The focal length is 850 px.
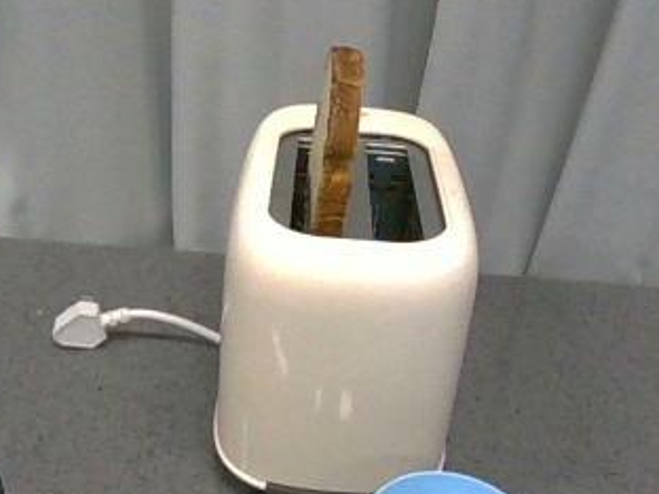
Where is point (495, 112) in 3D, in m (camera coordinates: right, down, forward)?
(0.127, -0.102, 0.677)

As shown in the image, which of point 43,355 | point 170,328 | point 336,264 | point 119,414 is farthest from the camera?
point 170,328

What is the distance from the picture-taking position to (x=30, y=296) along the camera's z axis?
650 mm

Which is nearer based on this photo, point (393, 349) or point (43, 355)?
point (393, 349)

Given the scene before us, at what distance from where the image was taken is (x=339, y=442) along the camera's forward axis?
17.48 inches

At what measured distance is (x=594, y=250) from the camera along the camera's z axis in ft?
2.383

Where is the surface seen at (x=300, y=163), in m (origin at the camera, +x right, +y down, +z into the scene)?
(-0.018, -0.049, 0.514)

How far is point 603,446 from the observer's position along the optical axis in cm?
55.4

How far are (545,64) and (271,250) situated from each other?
1.147 feet

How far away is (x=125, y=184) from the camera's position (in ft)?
2.389

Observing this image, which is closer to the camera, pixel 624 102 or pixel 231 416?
pixel 231 416

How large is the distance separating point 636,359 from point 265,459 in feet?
1.085

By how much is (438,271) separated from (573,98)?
323 millimetres

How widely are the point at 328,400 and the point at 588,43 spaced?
14.79 inches

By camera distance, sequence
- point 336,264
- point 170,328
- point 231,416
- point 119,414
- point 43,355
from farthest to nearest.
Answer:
point 170,328 > point 43,355 > point 119,414 > point 231,416 > point 336,264

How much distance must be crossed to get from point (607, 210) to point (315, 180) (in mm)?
354

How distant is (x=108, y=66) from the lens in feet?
2.226

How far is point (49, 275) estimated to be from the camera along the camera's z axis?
0.682 metres

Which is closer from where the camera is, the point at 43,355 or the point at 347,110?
the point at 347,110

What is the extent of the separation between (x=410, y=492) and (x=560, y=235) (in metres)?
0.381

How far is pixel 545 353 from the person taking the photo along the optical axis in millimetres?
645

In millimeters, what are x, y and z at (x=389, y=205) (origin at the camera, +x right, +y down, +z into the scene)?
(37, -25, 544)

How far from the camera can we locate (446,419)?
0.466 m
